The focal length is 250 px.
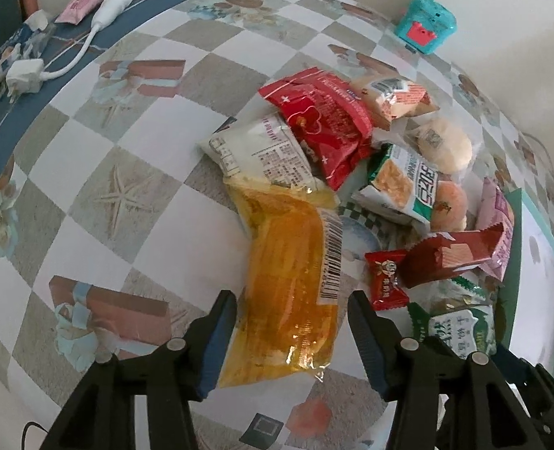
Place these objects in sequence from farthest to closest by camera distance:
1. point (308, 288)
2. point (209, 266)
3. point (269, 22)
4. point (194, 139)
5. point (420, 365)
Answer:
point (269, 22) > point (194, 139) > point (209, 266) > point (308, 288) > point (420, 365)

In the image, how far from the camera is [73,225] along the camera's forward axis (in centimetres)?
13.0

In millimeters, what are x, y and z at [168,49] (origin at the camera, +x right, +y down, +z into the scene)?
(-108, -171, 187)

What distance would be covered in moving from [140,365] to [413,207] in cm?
17.3

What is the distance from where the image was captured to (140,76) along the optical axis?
0.565ft

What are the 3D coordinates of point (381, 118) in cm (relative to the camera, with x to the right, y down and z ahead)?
(7.6, -8.0, 16.4)

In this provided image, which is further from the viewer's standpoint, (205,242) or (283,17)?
(283,17)

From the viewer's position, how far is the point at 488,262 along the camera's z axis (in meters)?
0.168

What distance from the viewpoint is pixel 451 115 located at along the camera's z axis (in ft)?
0.822

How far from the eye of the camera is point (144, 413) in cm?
10.7

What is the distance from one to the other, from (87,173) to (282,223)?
147 mm

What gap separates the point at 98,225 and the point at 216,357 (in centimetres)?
12.0

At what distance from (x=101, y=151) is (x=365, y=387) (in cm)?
25.2

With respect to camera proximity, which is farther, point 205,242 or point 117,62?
point 117,62

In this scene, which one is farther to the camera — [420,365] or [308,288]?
[308,288]

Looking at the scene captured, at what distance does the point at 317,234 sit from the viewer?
10.7 cm

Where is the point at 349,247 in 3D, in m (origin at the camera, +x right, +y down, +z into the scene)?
(0.049, 0.015, 0.167)

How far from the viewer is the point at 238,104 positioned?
0.182 metres

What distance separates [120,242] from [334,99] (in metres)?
0.162

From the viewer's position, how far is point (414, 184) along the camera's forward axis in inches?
6.35

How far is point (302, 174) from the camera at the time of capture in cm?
15.5

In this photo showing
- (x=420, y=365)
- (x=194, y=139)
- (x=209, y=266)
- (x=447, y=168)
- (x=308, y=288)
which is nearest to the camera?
(x=420, y=365)

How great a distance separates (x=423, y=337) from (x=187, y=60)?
28.4cm
